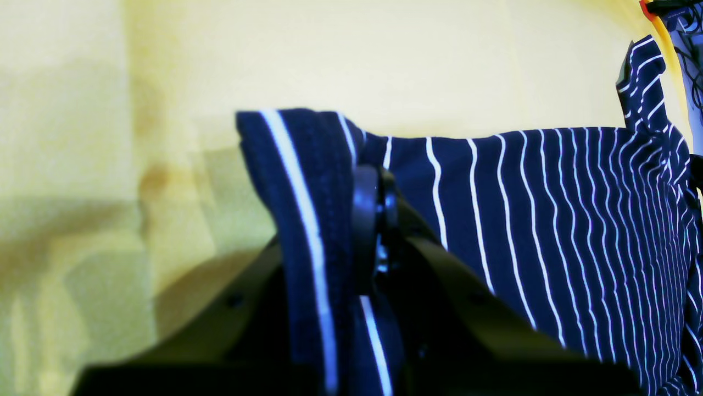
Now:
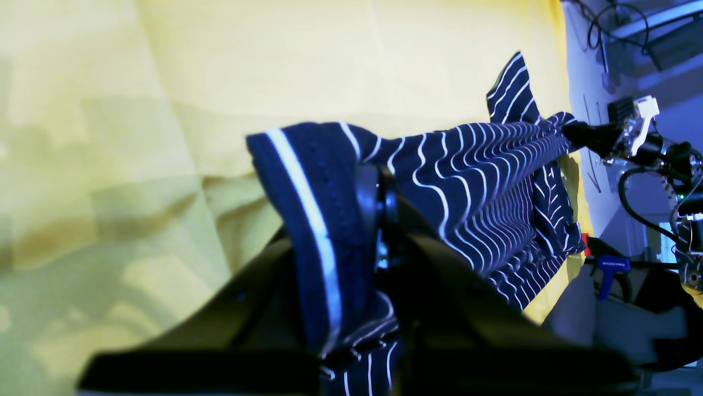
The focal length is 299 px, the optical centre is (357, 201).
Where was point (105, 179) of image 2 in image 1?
out of view
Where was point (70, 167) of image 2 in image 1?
out of view
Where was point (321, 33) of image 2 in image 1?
out of view
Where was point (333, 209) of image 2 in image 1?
moved
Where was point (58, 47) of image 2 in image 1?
out of view
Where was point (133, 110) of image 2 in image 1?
out of view
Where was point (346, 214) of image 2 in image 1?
moved
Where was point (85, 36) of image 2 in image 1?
out of view
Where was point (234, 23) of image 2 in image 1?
out of view
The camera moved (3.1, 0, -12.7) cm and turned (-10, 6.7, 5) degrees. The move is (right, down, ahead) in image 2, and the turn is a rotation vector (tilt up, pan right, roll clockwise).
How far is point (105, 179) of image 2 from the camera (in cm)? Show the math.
In image 1: out of view, so can't triangulate
Depth by eye ≈ 16.5 cm
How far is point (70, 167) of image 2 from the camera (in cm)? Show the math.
In image 1: out of view, so can't triangulate
Depth by eye ≈ 15.5 cm
